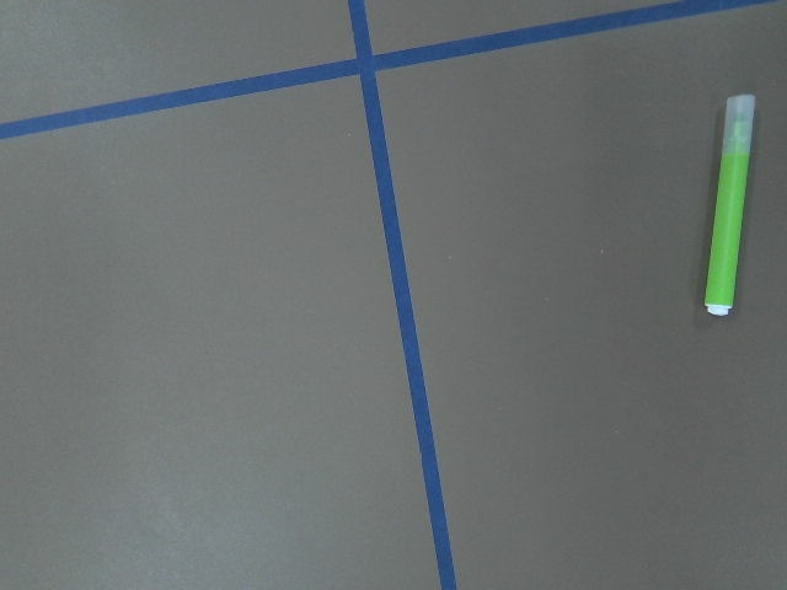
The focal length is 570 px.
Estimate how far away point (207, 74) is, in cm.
37.2
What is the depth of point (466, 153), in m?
0.367
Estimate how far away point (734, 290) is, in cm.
36.4
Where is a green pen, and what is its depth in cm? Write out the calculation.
Pixel: (731, 220)
Opposite edges: (717, 314), (742, 95)
Size in pixels = sqrt((742 - 717)^2 + (314 - 95)^2) = 220 px
Real size ≈ 13.5 cm
Distance from the camera = focal length * real size / size in pixels = 570 * 13.5 / 220 = 35.0 cm
